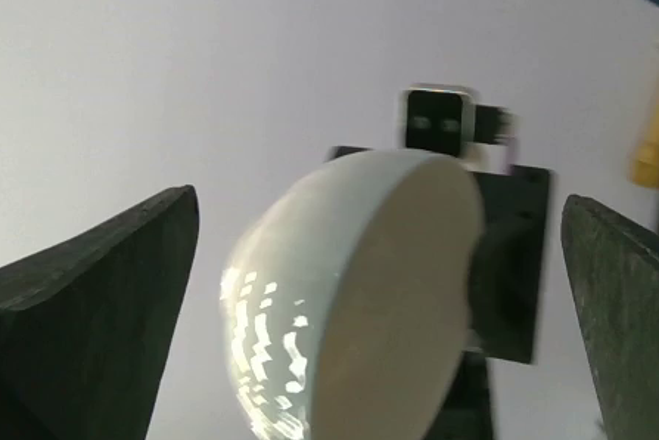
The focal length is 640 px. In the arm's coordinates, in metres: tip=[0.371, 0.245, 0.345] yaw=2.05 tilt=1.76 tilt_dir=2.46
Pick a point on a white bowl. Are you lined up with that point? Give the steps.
White bowl: pixel (344, 287)
Going straight down, the gripper lands: right of the picture
Offset right in the picture ~ -0.019 m
Offset up in the picture ~ 0.033 m
Picture right, in the arm's axes = (cos(yaw), sin(yaw)) = (cos(2.05), sin(2.05)) = (-0.461, 0.887)
Picture up, in the arm's axes = (-sin(yaw), cos(yaw)) = (-0.887, -0.461)
Move = offset right * picture right + offset up * picture up = -0.019 * (-0.461, 0.887) + 0.033 * (-0.887, -0.461) = (-0.021, -0.032) m
New position = tip + move = (0.371, 0.245) + (-0.021, -0.032) = (0.350, 0.213) m
Length of the move = sqrt((-0.021)**2 + (-0.032)**2) = 0.038 m
Lined up (within 0.02 m)? 0.038 >= 0.02, so no
